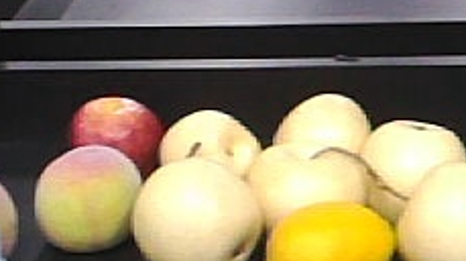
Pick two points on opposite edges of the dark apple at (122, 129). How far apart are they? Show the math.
Physical size ≈ 6.8 cm
Endpoints: (76, 111), (158, 144)
Size in pixels = sqrt((158 - 76)^2 + (144 - 111)^2) = 88 px
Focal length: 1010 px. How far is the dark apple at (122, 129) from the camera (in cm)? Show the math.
Distance from the camera = focal length * physical size / size in pixels = 1010 * 6.8 / 88 = 78.0 cm
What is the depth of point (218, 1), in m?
1.28
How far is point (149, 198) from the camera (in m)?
0.65
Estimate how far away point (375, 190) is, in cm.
69.1
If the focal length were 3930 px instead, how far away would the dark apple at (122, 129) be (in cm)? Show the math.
Distance from the camera = focal length * physical size / size in pixels = 3930 * 6.8 / 88 = 303.7 cm
